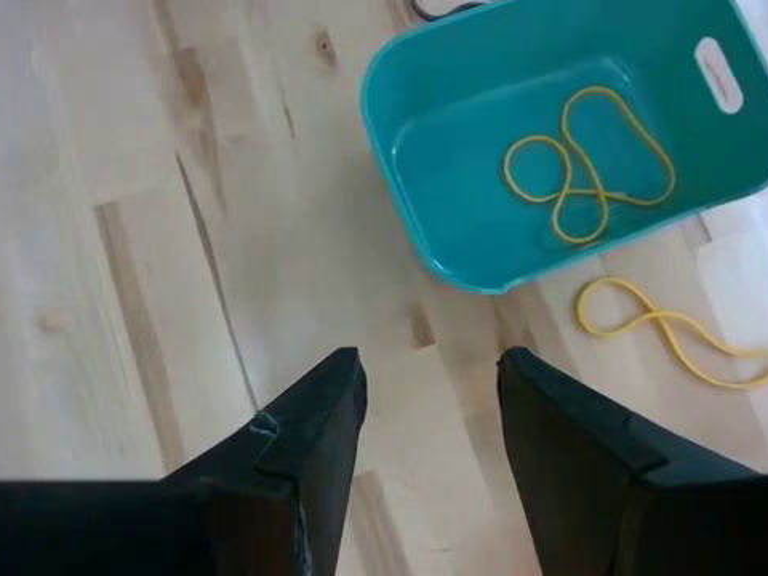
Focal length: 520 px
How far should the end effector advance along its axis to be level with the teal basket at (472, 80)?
0.160m

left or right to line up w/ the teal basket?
right

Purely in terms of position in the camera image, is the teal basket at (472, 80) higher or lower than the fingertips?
higher

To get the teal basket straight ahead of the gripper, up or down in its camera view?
up

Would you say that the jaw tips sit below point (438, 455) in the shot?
no

